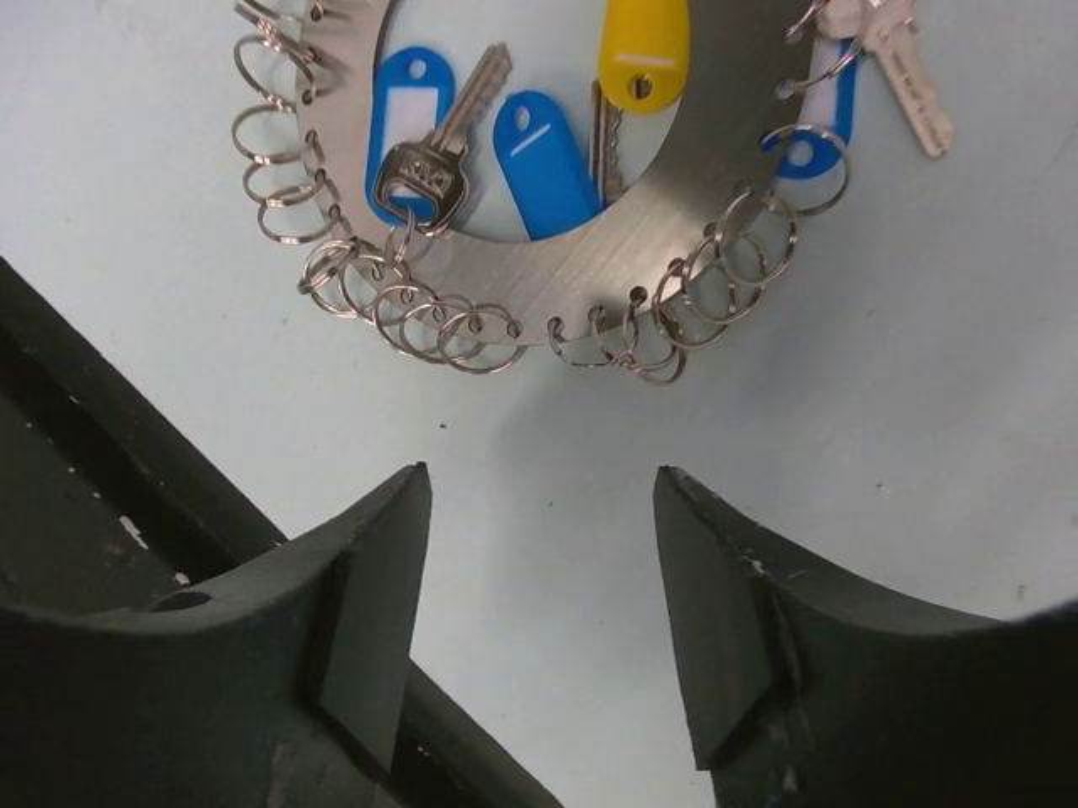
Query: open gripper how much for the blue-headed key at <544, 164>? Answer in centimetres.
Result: about 2.1 cm
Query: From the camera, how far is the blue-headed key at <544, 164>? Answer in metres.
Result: about 0.169 m
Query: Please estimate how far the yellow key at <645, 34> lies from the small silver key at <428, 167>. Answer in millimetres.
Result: about 63 mm
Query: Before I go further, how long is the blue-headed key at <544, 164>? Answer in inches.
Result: about 1.4 in
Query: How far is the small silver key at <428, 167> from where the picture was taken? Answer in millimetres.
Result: about 174 mm
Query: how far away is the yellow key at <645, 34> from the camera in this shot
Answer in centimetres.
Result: about 15.7 cm
